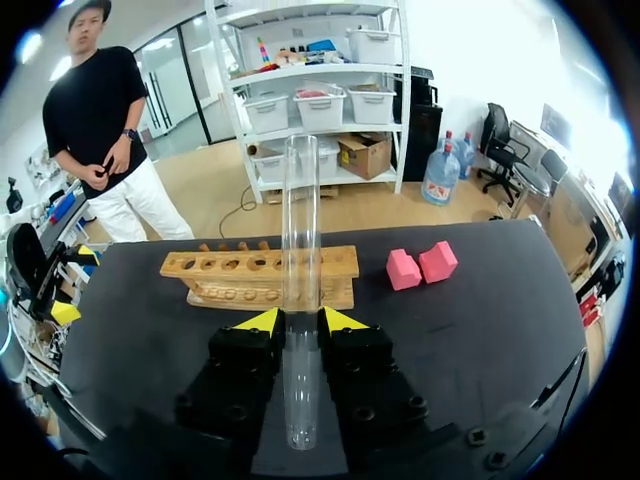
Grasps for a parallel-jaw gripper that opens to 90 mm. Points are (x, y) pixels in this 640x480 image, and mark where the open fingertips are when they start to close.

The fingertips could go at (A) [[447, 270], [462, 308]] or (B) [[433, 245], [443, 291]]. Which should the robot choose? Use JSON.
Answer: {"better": "B", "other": "finger_hits_object"}

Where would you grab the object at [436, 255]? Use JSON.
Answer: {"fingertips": [[418, 251], [451, 282]]}

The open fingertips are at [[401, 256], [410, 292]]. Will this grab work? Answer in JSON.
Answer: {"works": true}

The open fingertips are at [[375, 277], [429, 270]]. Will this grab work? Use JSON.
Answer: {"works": false, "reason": "blocked"}

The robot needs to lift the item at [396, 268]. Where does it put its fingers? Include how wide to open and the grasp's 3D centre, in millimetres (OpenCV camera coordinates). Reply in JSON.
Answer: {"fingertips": [[380, 254], [425, 293]], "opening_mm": 89, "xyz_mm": [133, 57, 268]}

